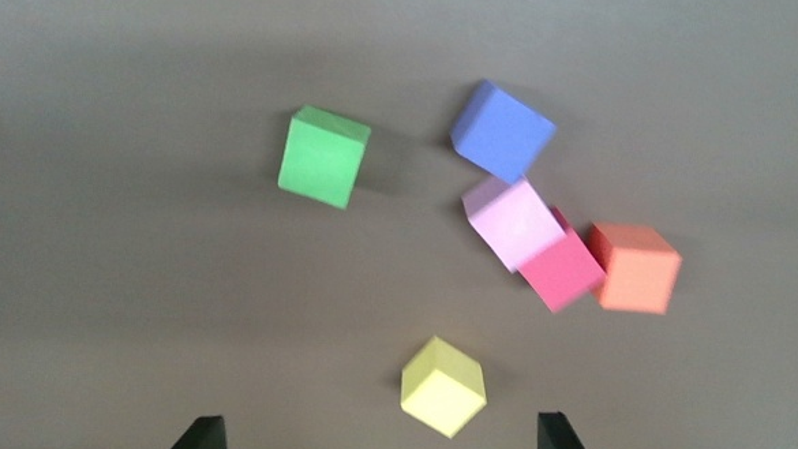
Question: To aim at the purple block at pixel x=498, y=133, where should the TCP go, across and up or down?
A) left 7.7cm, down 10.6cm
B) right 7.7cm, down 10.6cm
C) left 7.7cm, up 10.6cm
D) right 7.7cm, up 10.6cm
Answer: D)

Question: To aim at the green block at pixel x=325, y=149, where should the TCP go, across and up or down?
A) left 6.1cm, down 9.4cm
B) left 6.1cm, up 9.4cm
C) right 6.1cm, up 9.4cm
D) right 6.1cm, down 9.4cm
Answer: B)

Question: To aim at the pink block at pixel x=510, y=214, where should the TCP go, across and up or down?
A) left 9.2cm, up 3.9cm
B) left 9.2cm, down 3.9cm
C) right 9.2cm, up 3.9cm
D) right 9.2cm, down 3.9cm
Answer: C)

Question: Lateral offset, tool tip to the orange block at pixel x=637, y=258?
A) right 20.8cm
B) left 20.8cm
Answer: A)

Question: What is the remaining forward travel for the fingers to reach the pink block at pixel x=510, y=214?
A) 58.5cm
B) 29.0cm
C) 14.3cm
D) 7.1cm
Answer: B)

